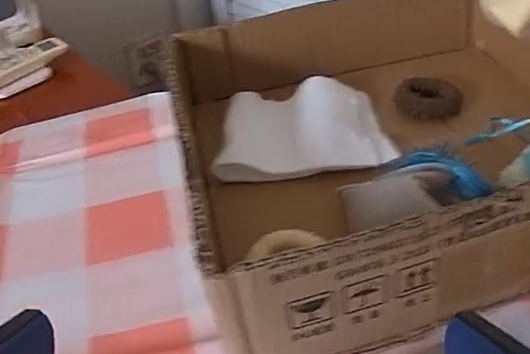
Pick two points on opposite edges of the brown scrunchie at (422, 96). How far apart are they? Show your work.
Real size: about 4.9 cm
Opposite edges: (393, 98), (463, 98)
Size in the image = 463 - 393 = 70 px
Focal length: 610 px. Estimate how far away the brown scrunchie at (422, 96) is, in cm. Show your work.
Distance = focal length * real size / size in the image = 610 * 4.9 / 70 = 42.7 cm
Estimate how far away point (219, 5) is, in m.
1.089
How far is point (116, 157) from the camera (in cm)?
44.6
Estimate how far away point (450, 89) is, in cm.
40.5
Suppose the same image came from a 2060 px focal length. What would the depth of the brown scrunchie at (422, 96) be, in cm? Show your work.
Distance = focal length * real size / size in the image = 2060 * 4.9 / 70 = 144.2 cm
